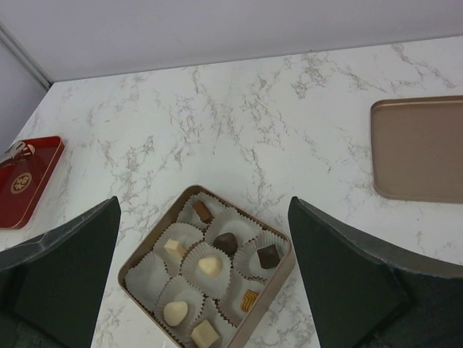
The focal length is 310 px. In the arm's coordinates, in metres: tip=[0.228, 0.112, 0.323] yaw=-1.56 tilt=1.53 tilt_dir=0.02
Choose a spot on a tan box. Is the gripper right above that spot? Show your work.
Tan box: at (145, 247)
Where the gripper would land: (285, 327)
Gap right in the picture ≈ -0.182 m
Gap up in the picture ≈ 0.112 m
Picture right, in the arm's axes = (cos(yaw), sin(yaw)) = (cos(-1.56), sin(-1.56)) = (0.011, -1.000)
Picture up, in the arm's axes = (-sin(yaw), cos(yaw)) = (1.000, 0.011)
Move = gap right × picture right + gap up × picture up = -0.182 × (0.011, -1.000) + 0.112 × (1.000, 0.011) = (0.110, 0.183) m
New position = tip + move = (0.228, 0.112) + (0.110, 0.183) = (0.338, 0.295) m
Distance to move = √(0.110² + 0.183²) = 0.214 m
Lined up (within 0.02 m)? 0.214 ≥ 0.02, so no
